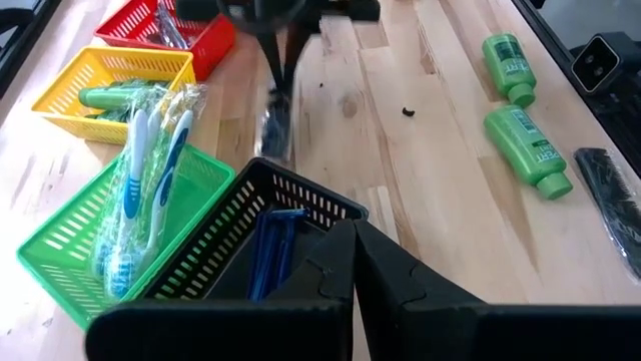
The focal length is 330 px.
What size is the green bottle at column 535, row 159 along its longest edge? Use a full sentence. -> In the real world, the longest dimension of the green bottle at column 535, row 159 is about 4.1 inches.
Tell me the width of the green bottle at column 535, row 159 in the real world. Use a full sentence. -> The physical width of the green bottle at column 535, row 159 comes out to 1.5 inches.
